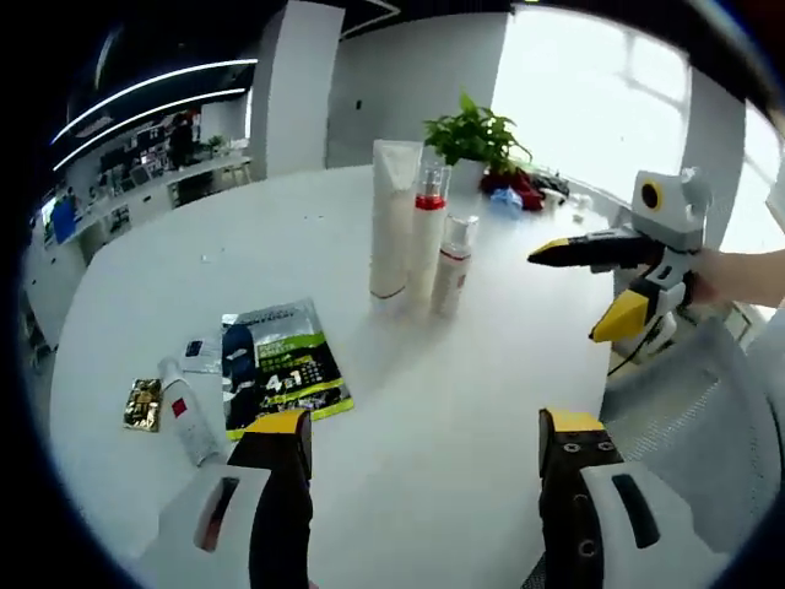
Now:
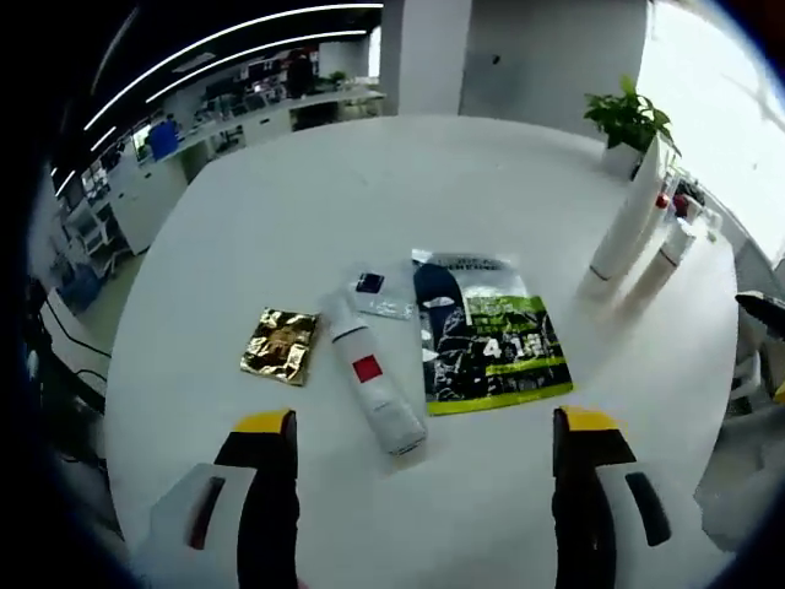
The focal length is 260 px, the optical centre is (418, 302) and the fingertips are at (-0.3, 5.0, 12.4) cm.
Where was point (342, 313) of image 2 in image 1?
[171, 374]
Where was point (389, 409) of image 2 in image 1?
[189, 433]
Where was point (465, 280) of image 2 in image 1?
[258, 332]
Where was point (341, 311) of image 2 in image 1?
[170, 372]
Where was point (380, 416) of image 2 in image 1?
[186, 440]
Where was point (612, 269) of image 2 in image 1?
[389, 286]
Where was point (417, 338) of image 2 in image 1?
[221, 384]
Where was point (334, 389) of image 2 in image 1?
[172, 429]
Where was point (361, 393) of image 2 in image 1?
[177, 426]
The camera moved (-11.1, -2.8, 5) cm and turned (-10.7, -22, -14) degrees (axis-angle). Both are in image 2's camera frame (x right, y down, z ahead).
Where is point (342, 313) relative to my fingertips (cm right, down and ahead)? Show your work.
Same point in image 1: (171, 374)
Lens distortion: too large to triangulate
Estimated depth ~ 18.6 cm
Right of the camera ~ -5.6 cm
Down from the camera ~ 0.8 cm
From the fingertips = (right, down, depth) - fingertips = (-5.6, 0.8, 18.6) - (-0.3, 5.0, 12.4) = (-5.3, -4.2, 6.2) cm
Between the fingers? no
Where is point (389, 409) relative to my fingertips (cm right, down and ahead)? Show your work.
Same point in image 1: (189, 433)
Lens distortion: too large to triangulate
Estimated depth ~ 13.8 cm
Right of the camera ~ -1.7 cm
Down from the camera ~ 6.1 cm
From the fingertips = (right, down, depth) - fingertips = (-1.7, 6.1, 13.8) - (-0.3, 5.0, 12.4) = (-1.4, 1.1, 1.4) cm
Between the fingers? maybe
